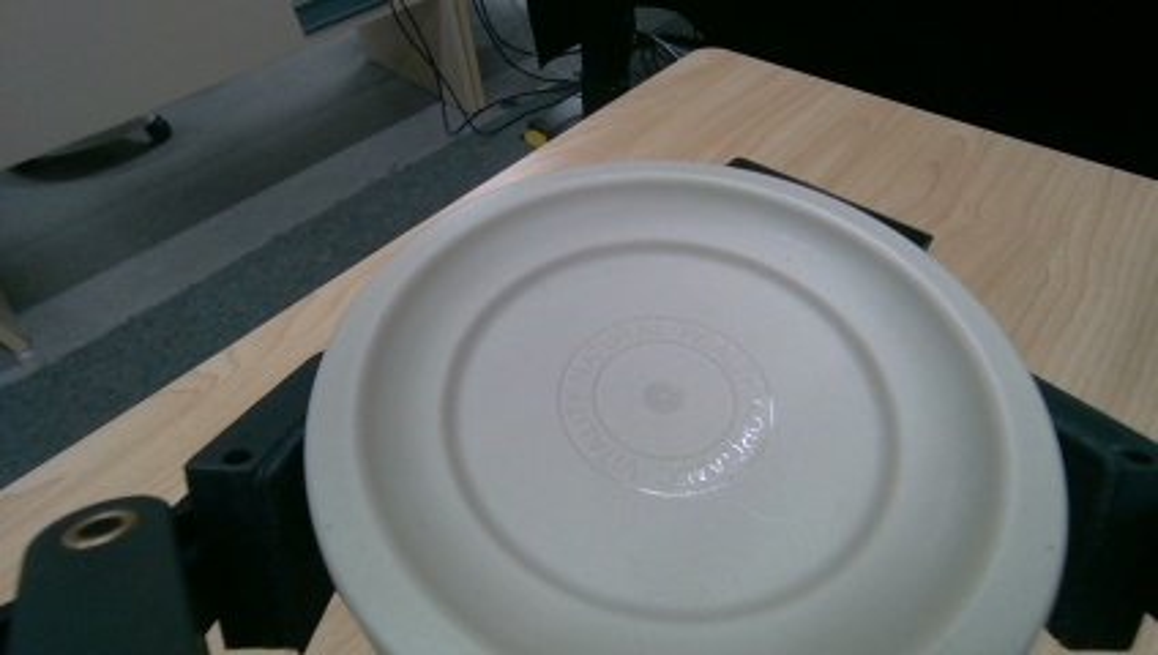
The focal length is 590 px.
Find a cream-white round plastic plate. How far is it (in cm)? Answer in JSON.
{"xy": [681, 432], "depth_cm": 7.3}
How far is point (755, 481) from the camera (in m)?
0.069
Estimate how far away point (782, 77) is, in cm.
50.4
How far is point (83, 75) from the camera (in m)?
1.043
